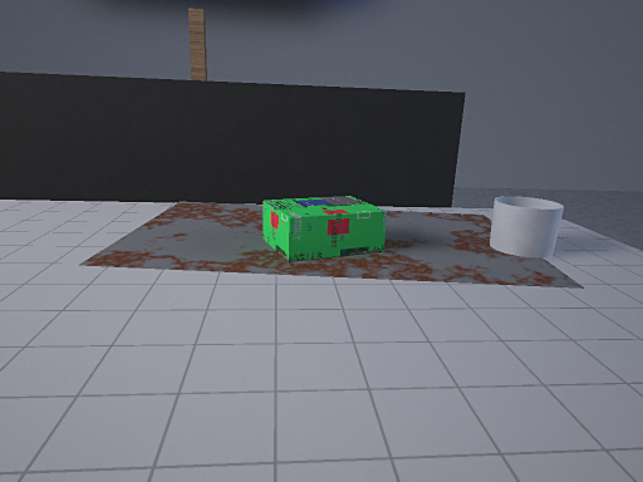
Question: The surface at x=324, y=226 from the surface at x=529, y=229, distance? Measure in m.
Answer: 0.183

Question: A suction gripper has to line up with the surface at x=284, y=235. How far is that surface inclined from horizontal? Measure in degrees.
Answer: 90

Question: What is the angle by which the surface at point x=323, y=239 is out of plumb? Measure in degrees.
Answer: 0

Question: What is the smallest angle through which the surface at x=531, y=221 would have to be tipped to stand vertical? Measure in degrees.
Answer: 1

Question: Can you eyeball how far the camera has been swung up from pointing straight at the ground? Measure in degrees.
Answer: 73

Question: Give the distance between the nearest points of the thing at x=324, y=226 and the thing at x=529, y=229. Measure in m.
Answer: 0.108

